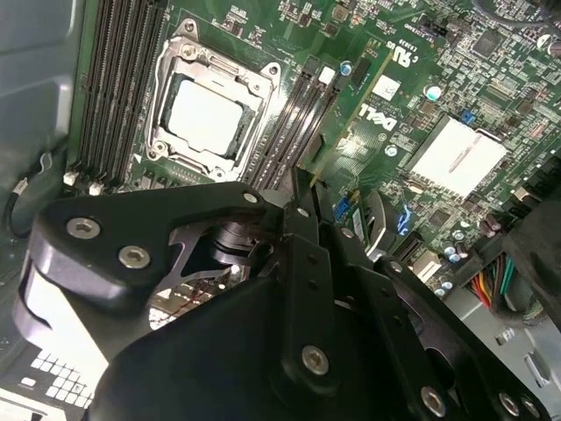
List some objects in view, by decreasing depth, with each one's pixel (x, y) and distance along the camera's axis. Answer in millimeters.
blue connector: [343, 206], 252 mm
black RAM slot: [275, 161], 247 mm
multicolored wire bundle: [491, 285], 243 mm
black RAM slot: [114, 103], 238 mm
black RAM slot: [108, 97], 233 mm
black RAM slot: [311, 130], 232 mm
black RAM slot: [124, 74], 226 mm
black RAM slot: [308, 99], 221 mm
black RAM slot: [108, 59], 221 mm
black RAM slot: [145, 64], 221 mm
black RAM slot: [295, 96], 221 mm
green motherboard: [442, 110], 217 mm
blue connector: [466, 116], 209 mm
black RAM slot: [149, 24], 208 mm
black RAM slot: [102, 13], 207 mm

